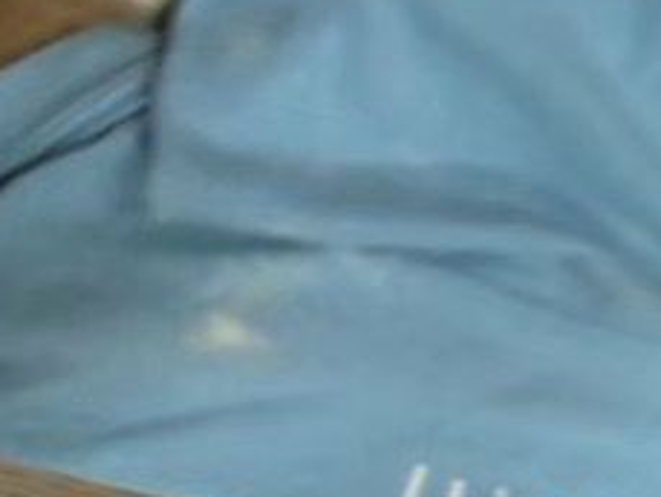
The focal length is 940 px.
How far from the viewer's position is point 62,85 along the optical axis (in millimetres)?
235

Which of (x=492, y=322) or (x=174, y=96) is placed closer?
(x=174, y=96)

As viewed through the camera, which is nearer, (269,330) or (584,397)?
(269,330)

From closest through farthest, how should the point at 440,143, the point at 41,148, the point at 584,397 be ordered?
the point at 41,148 < the point at 440,143 < the point at 584,397

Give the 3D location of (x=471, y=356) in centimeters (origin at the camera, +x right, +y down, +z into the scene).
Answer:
(4.1, 3.2, 27.3)

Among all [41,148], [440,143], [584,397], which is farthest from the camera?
[584,397]

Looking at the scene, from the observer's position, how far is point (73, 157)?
23.9 centimetres

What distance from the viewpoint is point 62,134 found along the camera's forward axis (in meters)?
0.237

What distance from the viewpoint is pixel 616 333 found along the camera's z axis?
0.282 m

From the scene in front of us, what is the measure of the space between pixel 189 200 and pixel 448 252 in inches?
2.89

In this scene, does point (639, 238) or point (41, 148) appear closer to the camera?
point (41, 148)

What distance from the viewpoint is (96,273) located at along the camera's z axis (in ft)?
0.802

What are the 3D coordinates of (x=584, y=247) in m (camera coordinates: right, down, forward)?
(0.074, 0.000, 0.273)

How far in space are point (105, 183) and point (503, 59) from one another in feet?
0.361

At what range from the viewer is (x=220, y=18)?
24.0 cm

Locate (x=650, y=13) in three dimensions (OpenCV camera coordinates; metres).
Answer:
(0.088, -0.064, 0.263)

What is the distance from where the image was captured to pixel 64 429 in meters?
0.249

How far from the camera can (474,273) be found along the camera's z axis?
26.8 centimetres

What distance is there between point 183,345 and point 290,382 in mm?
32

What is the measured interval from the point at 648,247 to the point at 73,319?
0.165m

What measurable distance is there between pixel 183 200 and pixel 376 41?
6.5 centimetres

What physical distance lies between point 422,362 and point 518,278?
0.037 meters

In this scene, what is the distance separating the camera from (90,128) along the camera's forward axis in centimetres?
23.8
